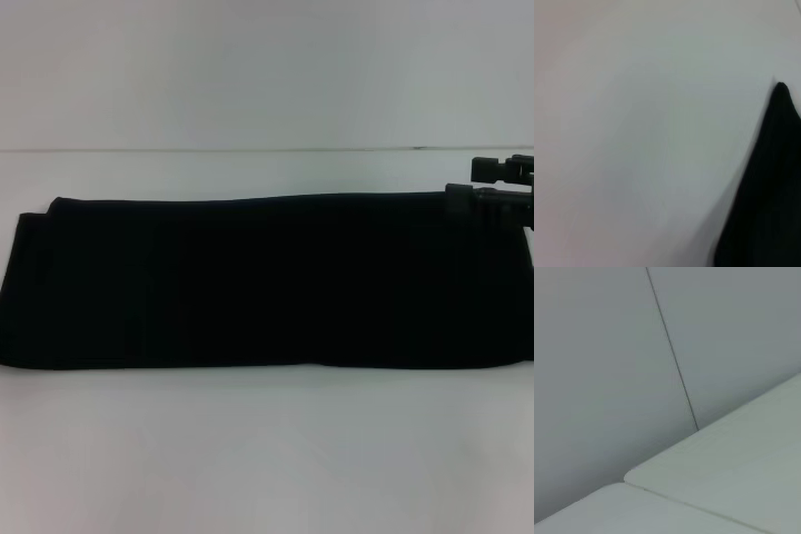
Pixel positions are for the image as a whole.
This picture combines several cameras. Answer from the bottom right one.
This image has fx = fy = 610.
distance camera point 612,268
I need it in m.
About 0.911 m
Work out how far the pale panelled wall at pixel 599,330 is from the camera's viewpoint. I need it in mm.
About 916 mm
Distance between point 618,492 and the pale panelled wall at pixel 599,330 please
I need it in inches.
About 9.6 in
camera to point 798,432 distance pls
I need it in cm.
About 84.0 cm
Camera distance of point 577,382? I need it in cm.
About 91.3 cm
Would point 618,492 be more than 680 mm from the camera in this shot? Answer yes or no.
Yes
